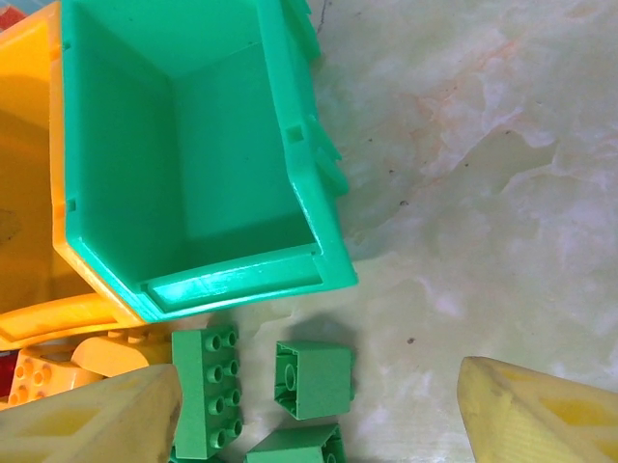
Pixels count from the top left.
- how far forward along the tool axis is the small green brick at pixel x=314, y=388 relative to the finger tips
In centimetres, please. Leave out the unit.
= 6.2
